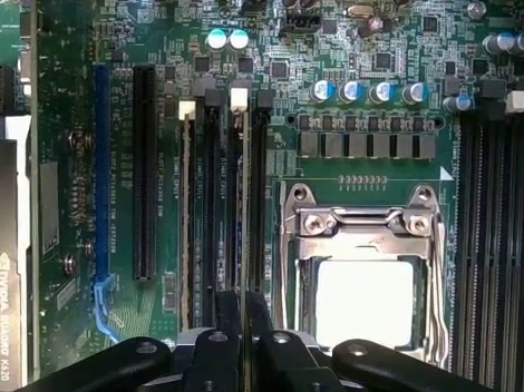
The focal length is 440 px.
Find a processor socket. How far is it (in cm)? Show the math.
Location: (364, 277)
Opposite edges: (278, 272), (442, 275)
Span in the image = sqrt((442 - 278)^2 + (275 - 272)^2) = 164 px
Physical span ≈ 7.3 cm
Depth = focal length * physical span / span in the image = 440 * 7.3 / 164 = 19.6 cm
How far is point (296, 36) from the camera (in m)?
0.190
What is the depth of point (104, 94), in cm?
18.6
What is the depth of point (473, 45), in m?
0.192
